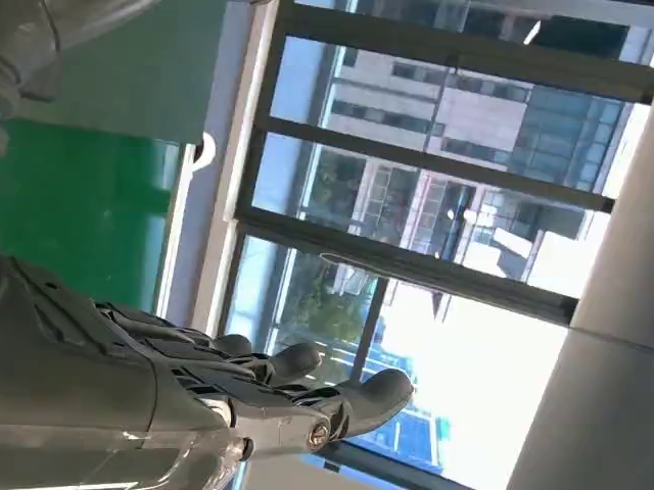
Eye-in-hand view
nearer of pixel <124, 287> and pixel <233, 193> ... pixel <124, 287>
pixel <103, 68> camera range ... 53 centimetres
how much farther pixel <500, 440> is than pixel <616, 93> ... 41 centimetres
